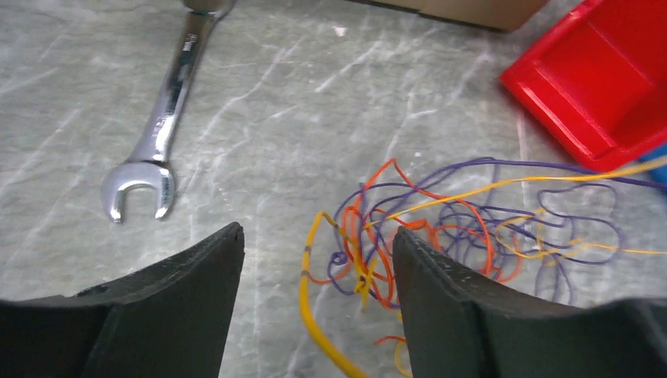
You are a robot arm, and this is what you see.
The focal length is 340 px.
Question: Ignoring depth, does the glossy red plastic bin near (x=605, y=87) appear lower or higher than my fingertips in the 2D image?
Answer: higher

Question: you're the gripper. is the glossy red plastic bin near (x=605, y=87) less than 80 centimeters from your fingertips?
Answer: yes

